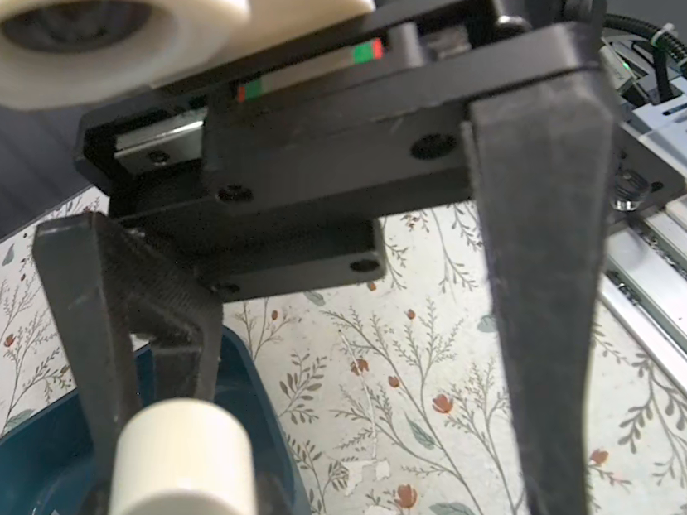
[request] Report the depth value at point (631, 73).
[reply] ~0.483 m
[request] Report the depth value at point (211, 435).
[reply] ~0.086 m
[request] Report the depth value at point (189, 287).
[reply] ~0.156 m
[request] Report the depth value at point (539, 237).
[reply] ~0.097 m
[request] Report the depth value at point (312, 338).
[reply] ~0.439 m
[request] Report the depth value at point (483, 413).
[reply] ~0.382 m
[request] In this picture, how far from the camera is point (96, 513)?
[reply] ~0.080 m
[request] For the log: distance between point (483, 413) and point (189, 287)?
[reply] ~0.266 m
